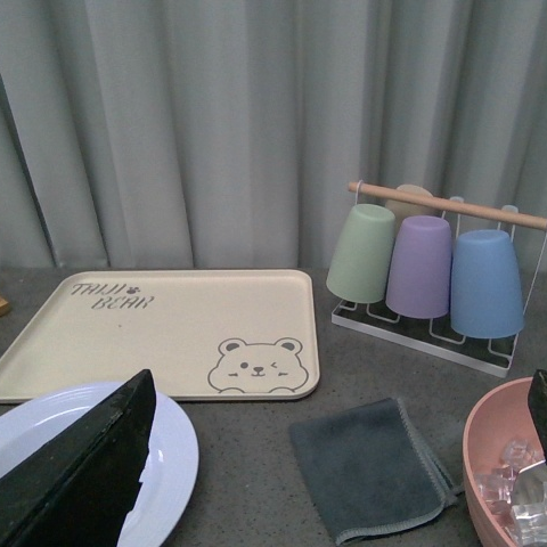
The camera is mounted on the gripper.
TCP correction for the grey cloth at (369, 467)	Right: 6.0 centimetres and down: 28.9 centimetres
fingers to the grey cloth forward along the approach axis	19.8 centimetres
the plate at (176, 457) L/R of the fingertips	Left
Gripper-view vertical move to the plate	Down
the plate range from camera	40.4 centimetres
